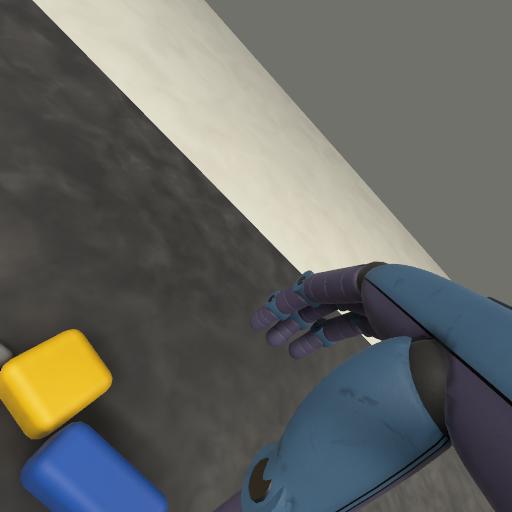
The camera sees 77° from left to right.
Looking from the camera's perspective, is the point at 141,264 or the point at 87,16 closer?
the point at 141,264

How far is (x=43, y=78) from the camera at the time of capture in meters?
0.39

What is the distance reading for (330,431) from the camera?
0.08m

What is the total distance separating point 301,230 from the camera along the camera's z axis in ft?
7.61

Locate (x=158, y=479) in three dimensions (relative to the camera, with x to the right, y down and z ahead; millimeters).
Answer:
(-76, 174, 249)

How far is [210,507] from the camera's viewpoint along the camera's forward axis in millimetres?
262

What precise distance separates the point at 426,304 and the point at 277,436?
1.012 ft

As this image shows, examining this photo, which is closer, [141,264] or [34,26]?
[141,264]

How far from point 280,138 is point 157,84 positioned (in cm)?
126.8

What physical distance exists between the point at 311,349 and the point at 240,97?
305.5 centimetres

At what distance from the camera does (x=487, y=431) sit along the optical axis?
0.194ft

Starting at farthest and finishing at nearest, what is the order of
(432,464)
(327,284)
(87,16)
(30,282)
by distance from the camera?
(87,16) > (432,464) > (30,282) > (327,284)

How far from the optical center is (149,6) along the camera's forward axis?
2617 millimetres

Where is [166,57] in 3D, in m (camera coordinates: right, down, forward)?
(-0.657, -1.458, 2.347)

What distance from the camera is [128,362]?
0.28m

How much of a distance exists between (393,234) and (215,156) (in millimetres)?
2558

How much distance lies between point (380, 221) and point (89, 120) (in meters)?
3.69

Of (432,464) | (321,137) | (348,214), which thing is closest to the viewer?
(432,464)

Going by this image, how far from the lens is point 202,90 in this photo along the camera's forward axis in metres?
2.45

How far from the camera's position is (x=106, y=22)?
81.02 inches

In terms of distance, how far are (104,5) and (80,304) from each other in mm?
2694

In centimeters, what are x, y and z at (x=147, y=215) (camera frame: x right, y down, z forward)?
(-13.0, -4.8, 38.1)

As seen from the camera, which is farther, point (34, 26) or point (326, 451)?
point (34, 26)
